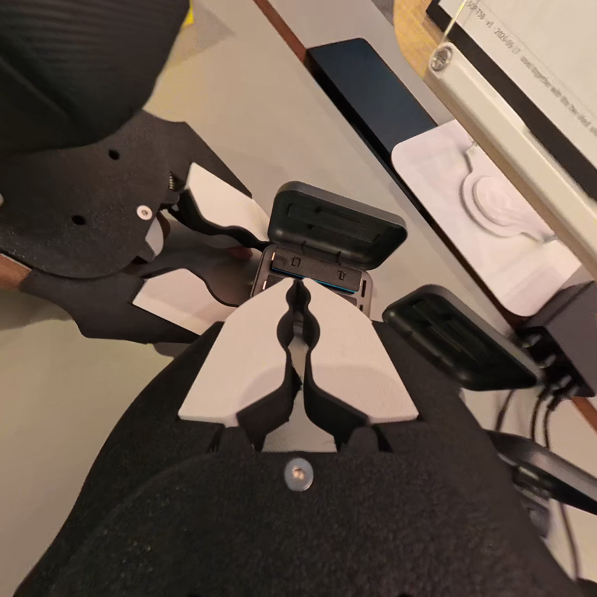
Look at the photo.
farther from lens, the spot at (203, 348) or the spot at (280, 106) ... The spot at (280, 106)
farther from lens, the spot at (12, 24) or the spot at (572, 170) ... The spot at (572, 170)
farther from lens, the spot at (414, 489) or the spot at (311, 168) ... The spot at (311, 168)
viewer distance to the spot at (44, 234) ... 85 millimetres
